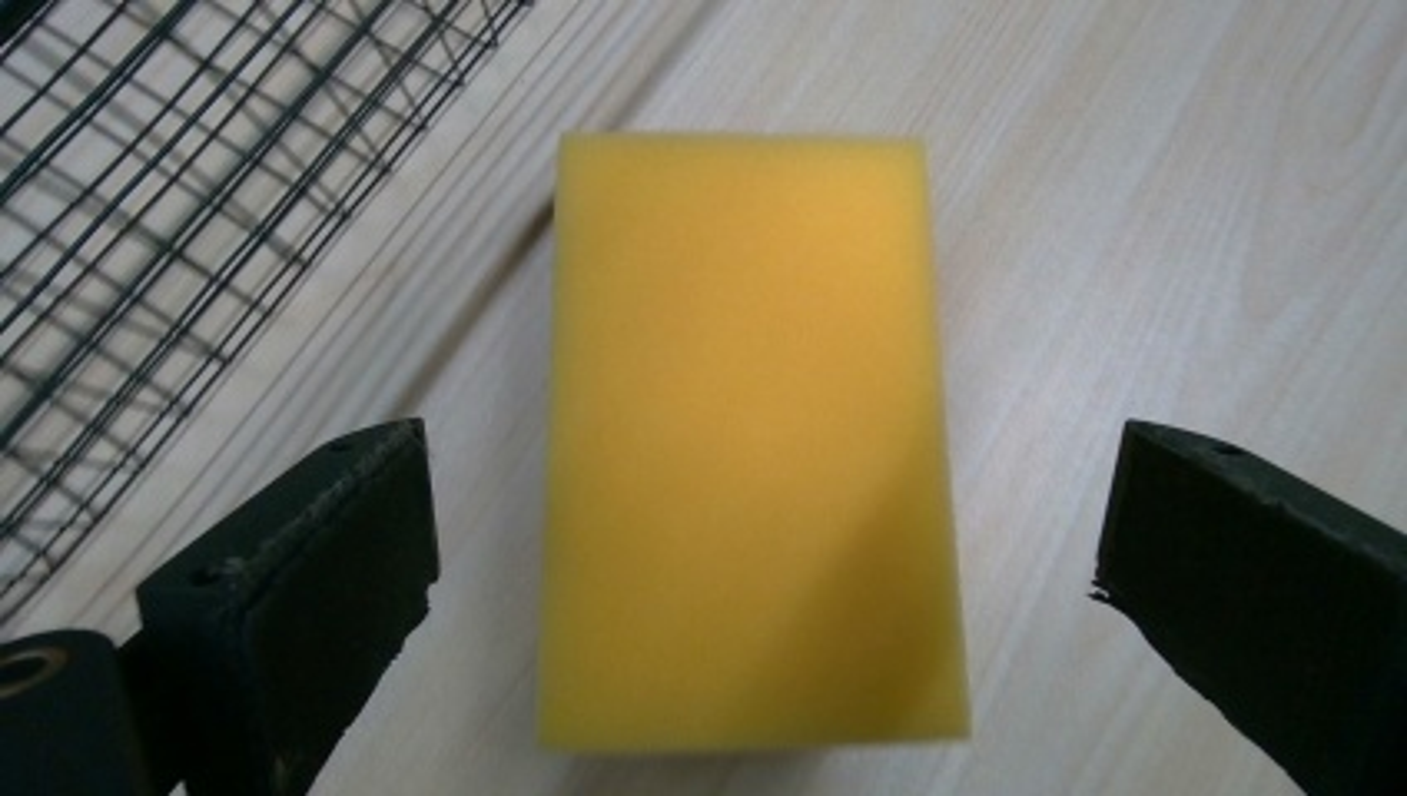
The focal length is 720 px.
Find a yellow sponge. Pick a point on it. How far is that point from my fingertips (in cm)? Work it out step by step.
Where the fingertips would meet: at (769, 439), depth ≈ 11.2 cm
Yellow sponge: at (754, 615), depth ≈ 11.7 cm
Ahead = object depth - fingertip depth = 11.7 - 11.2 = 0.5 cm
Right of the fingertips ≈ -0.2 cm
Down from the fingertips ≈ 2.9 cm
Distance = √(ahead² + right² + down²) = √(0.5² + (-0.2)² + 2.9²) = 2.9 cm
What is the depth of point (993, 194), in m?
0.17
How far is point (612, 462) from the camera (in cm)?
12.2
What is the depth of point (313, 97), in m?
0.16
